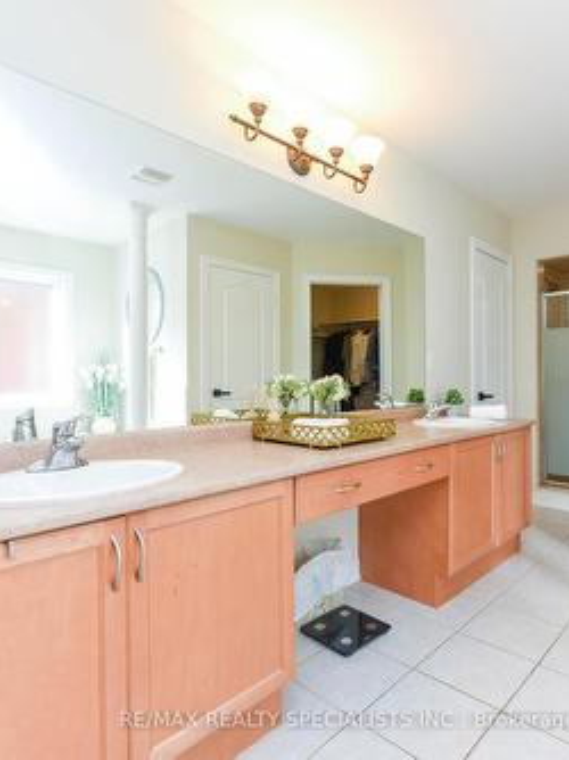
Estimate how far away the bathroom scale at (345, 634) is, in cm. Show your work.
Edges: (299, 631), (391, 627)
Physical size ~ 37.0 cm
Apparent size = sqrt((391 - 299)**2 + (631 - 627)**2) = 92 px
Focal length ~ 480 px
Depth = focal length * physical size / apparent size = 480 * 37.0 / 92 = 193.0 cm
